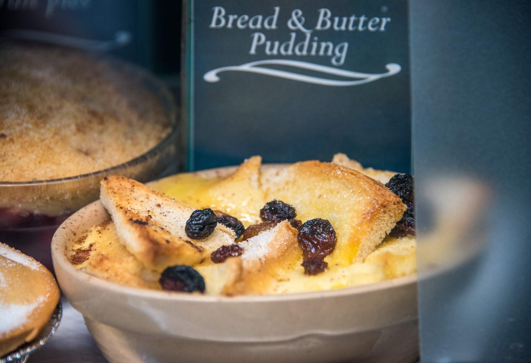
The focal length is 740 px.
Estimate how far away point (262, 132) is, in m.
0.395
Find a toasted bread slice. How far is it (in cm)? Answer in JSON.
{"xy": [340, 205], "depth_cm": 31.5}
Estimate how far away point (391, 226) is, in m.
0.302
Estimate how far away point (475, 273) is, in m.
0.270
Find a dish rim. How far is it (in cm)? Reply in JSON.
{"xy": [197, 298], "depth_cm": 25.8}
